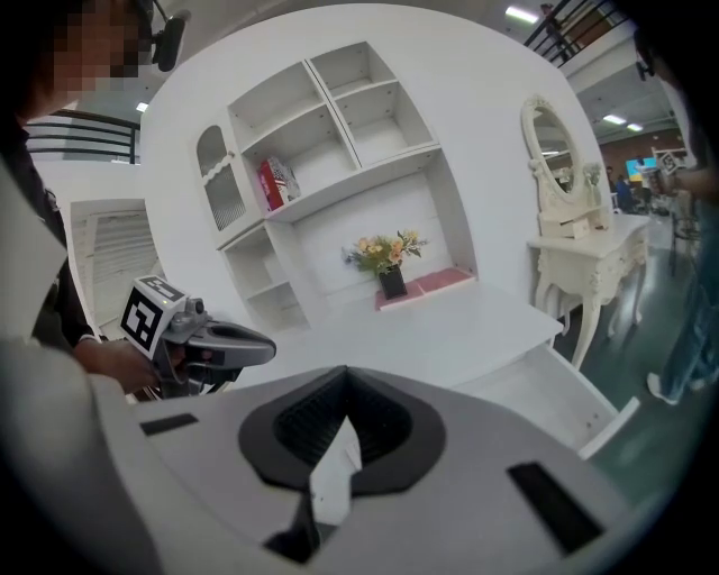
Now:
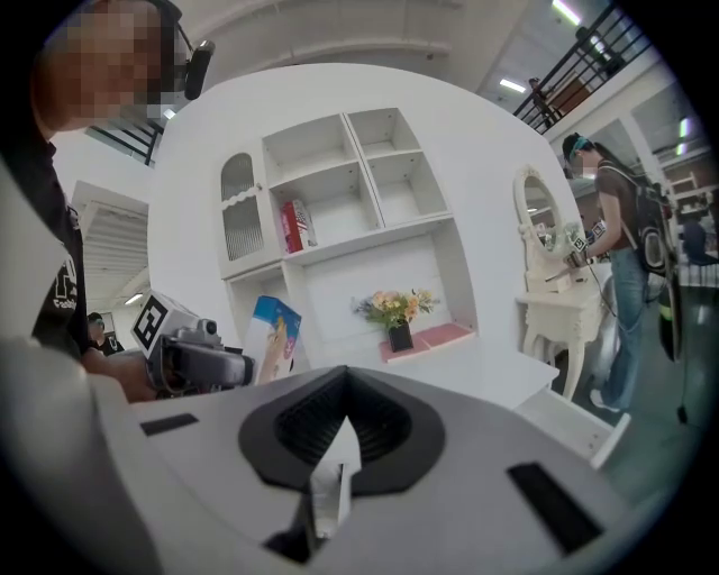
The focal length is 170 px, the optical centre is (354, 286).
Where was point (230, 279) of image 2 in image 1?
[223, 247]
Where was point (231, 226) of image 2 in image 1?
[215, 197]
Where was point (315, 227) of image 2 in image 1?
[298, 181]
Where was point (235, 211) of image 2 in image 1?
[216, 183]
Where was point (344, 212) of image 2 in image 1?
[326, 161]
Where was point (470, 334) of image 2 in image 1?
[469, 278]
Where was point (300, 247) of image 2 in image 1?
[281, 204]
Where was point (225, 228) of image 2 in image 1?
[209, 201]
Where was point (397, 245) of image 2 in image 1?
[386, 187]
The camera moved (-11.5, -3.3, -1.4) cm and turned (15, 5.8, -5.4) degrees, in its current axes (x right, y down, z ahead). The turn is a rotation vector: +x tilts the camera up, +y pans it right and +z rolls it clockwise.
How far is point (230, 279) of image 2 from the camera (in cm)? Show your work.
Match in image 1: (223, 247)
Lens distortion: too large to triangulate
Depth by eye: about 62.4 cm
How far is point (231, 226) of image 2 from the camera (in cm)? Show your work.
Match in image 1: (215, 197)
Lens distortion: too large to triangulate
Depth by eye: about 61.5 cm
